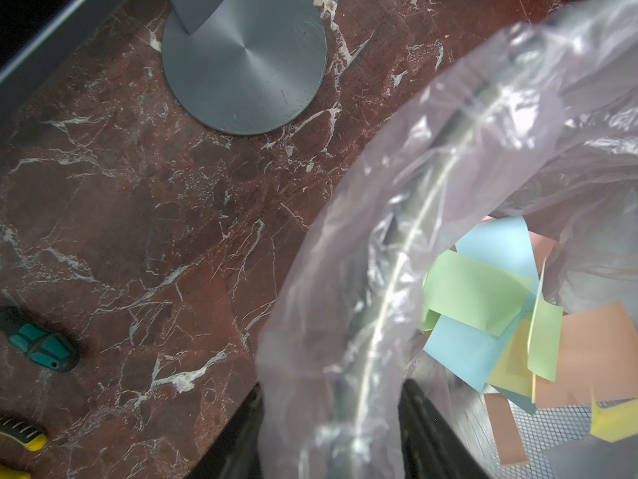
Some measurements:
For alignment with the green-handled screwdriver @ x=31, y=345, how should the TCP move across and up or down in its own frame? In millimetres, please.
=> left by 316; down by 131
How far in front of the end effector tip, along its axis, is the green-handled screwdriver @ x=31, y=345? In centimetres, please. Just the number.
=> 13.9
